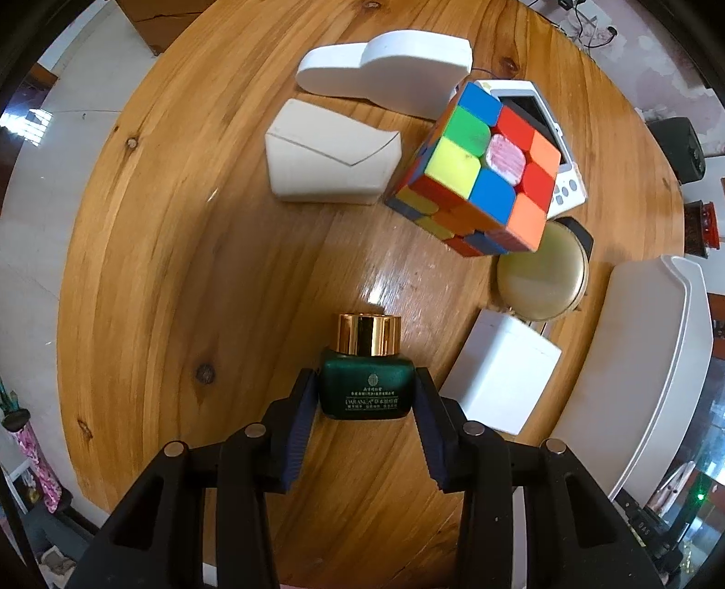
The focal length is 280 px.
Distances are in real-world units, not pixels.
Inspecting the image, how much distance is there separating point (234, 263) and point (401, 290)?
3.35 inches

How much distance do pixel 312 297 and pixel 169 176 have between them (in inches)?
4.17

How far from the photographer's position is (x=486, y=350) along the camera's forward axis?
0.125m

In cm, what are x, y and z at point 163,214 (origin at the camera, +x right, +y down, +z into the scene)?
(-10.6, -4.4, 11.9)

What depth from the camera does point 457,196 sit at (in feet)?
0.293

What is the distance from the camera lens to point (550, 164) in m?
0.092

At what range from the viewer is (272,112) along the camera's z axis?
12.4 cm

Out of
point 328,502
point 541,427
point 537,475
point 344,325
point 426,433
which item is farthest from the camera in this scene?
point 541,427

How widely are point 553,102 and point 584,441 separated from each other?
263 mm

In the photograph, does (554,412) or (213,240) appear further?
(554,412)

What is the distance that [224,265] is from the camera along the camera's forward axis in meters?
0.128

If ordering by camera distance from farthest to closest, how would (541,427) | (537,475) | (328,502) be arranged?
(541,427) → (328,502) → (537,475)

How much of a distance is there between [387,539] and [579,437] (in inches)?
6.51

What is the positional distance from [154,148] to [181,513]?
0.567ft

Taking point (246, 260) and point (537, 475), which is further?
point (246, 260)

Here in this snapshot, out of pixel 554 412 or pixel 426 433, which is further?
pixel 554 412

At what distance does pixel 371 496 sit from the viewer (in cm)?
15.1

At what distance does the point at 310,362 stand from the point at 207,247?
0.079 m

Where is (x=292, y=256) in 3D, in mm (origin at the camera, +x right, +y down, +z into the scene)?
(-34, -19, 133)

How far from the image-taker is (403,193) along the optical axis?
11.0cm

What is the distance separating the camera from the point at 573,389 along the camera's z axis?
0.544 feet

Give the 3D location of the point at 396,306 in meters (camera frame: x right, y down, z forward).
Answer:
(0.017, 0.006, 0.143)

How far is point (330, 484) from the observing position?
146 mm
